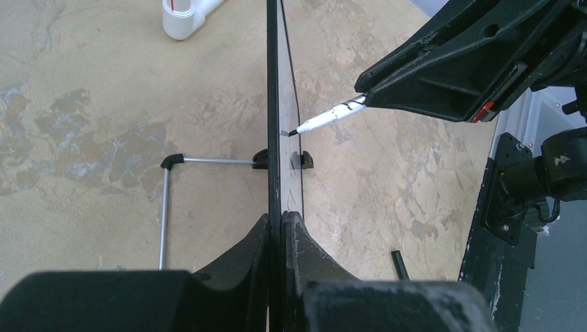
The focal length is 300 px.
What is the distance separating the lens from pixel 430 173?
450 millimetres

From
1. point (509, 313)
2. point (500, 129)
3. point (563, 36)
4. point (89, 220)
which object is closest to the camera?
point (563, 36)

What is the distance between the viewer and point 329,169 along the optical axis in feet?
1.276

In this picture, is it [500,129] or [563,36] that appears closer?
[563,36]

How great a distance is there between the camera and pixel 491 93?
19.5cm

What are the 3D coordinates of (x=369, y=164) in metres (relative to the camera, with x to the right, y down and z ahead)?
(0.099, -0.005, 0.414)

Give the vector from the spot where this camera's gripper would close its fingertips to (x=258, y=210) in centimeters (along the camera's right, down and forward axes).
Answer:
(-3.7, 2.4, 19.3)

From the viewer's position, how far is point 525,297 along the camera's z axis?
43.6 cm

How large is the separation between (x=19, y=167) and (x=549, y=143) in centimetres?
63.2

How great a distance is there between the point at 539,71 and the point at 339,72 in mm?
288

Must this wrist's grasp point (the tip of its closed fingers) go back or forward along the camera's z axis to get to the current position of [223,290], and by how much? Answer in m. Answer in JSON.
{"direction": "back", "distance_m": 0.105}

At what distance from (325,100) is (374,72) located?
226mm

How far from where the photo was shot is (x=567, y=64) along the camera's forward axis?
0.198 m

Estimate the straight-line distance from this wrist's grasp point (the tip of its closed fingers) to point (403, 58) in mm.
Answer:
131

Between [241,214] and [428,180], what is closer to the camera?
[241,214]

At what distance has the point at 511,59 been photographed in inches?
7.06

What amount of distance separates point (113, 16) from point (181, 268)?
11.92 inches

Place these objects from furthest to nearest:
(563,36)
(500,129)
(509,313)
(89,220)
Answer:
(500,129), (509,313), (89,220), (563,36)

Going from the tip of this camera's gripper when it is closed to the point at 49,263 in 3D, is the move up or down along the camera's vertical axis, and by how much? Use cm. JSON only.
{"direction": "down", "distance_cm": 5.9}

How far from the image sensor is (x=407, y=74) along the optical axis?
0.602ft

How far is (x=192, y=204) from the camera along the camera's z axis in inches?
12.49

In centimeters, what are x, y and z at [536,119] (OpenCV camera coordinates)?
(47.4, -9.8, 58.5)

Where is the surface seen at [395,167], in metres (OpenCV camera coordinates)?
(0.140, -0.001, 0.428)

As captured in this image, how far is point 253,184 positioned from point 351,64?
25.0 centimetres

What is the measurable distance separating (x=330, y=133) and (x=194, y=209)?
20.1 centimetres

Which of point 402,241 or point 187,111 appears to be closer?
point 187,111

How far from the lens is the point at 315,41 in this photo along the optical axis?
0.448m
